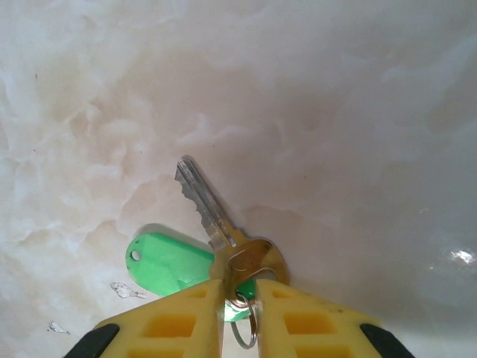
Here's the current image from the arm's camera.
Which direction should the green plastic tag near 165,265 be nudged, left or right, to bring it sideways toward the key near 244,257 in the picture? right
In a mirrored copy of the camera image, which side of the key near 244,257 would the green plastic tag near 165,265 appear on: left or right? right
